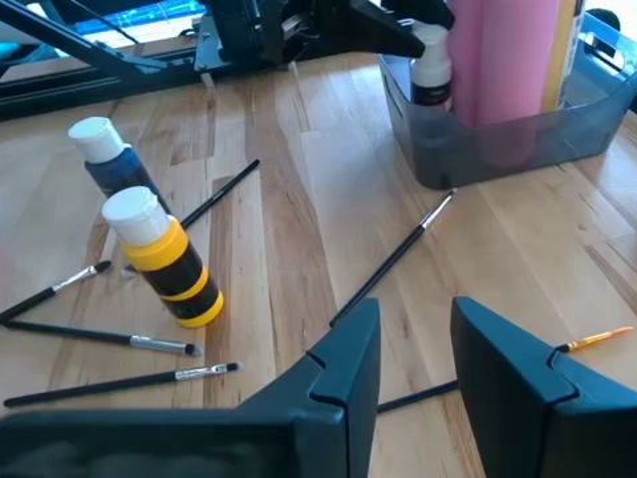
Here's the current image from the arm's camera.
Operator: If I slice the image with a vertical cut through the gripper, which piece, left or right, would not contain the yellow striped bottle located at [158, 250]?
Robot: Right
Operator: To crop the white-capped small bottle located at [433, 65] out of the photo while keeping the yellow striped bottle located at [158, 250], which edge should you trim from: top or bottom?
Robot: Top
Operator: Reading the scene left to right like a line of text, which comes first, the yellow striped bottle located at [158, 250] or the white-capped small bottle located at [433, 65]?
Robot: The yellow striped bottle
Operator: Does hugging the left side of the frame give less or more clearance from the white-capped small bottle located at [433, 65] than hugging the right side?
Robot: More
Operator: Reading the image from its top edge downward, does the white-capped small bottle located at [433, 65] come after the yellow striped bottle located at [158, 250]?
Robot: No
